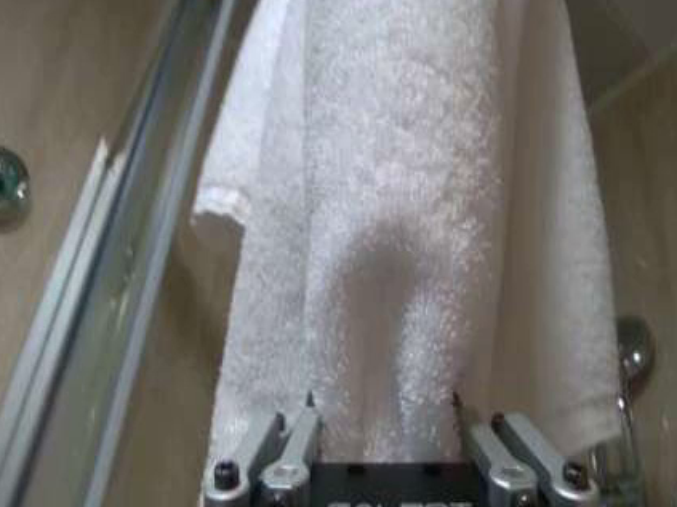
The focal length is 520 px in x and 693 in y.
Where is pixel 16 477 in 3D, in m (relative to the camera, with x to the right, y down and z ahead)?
(-0.390, 0.204, 0.657)

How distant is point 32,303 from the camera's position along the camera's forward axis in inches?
30.24

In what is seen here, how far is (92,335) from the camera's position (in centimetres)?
40.5

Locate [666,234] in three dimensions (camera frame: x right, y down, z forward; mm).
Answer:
(611, -27, 943)

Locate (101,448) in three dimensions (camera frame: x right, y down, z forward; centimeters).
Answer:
(-15.6, 9.7, 35.6)

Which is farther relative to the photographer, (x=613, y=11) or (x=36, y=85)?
(x=613, y=11)

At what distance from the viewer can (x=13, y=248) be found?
2.543 ft

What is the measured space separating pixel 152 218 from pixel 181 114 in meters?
0.099

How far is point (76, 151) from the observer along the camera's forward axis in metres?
0.872

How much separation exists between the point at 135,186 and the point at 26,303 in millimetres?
399

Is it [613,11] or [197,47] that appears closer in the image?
[197,47]

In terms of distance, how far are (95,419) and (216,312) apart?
1.906 feet

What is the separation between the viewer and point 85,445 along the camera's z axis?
35.4cm

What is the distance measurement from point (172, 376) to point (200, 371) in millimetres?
52

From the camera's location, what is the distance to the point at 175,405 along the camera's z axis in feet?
2.783

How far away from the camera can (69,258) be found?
78.7 cm

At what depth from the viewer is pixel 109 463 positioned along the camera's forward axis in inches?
13.97

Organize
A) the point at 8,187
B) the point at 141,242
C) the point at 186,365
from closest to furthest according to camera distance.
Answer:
the point at 141,242
the point at 8,187
the point at 186,365

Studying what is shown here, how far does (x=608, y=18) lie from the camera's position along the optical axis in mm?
985

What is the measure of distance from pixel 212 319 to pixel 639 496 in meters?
0.762

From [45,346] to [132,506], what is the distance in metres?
0.207

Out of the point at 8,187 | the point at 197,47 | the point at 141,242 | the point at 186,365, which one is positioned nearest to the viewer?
the point at 141,242

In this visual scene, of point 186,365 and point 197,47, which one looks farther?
point 186,365
